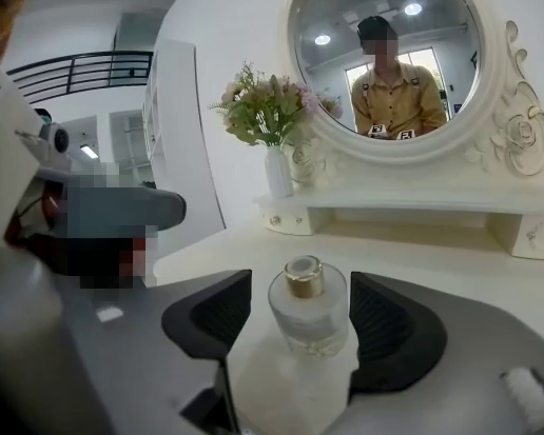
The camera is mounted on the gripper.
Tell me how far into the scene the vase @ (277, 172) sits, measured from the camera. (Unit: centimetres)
36.4 centimetres

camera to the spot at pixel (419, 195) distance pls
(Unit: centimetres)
19.2 centimetres

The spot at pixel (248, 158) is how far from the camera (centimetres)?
61.1 centimetres

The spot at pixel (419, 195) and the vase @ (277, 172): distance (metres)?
0.294 metres

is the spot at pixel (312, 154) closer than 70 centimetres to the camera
yes

